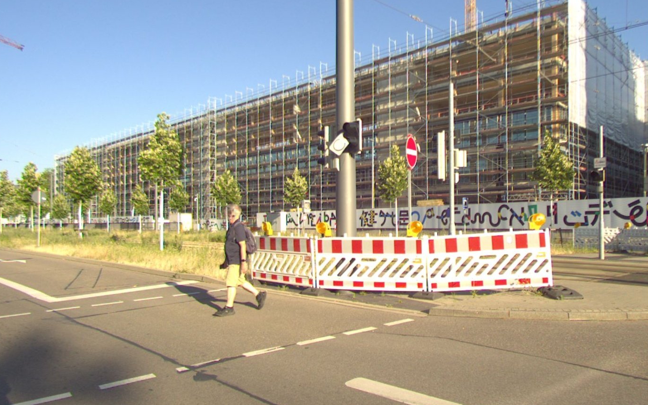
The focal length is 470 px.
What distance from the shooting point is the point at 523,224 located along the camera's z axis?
34600 millimetres

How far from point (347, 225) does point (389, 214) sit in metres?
6.30

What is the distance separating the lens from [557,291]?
284 inches

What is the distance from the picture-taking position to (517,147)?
44.9m

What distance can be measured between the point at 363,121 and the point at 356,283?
60.0 meters

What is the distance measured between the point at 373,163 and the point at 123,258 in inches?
1729

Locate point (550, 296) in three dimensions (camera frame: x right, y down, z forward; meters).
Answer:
(3.61, 1.46, 7.19)

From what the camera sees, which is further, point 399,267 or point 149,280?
point 399,267

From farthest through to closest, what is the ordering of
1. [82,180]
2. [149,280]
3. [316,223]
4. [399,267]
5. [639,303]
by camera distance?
[316,223]
[82,180]
[399,267]
[149,280]
[639,303]

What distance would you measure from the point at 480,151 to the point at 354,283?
42692 millimetres

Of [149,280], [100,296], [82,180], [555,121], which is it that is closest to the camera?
[100,296]

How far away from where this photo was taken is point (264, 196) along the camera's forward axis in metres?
73.9

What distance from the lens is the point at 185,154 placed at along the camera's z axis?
20.4 meters

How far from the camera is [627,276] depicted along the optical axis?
35.5 feet

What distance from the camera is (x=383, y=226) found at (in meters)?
47.6

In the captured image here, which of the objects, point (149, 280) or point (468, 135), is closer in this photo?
point (149, 280)

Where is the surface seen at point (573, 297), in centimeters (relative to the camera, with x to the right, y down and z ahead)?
(390, 144, 701)

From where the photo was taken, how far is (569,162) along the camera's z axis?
22.3 m

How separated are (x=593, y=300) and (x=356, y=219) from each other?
44083 mm

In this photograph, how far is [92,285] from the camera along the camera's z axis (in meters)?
11.6

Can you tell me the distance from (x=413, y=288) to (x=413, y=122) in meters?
47.9

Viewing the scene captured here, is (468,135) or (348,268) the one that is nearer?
(348,268)

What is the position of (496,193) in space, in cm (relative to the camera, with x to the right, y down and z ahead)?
(1742, -97, 4626)
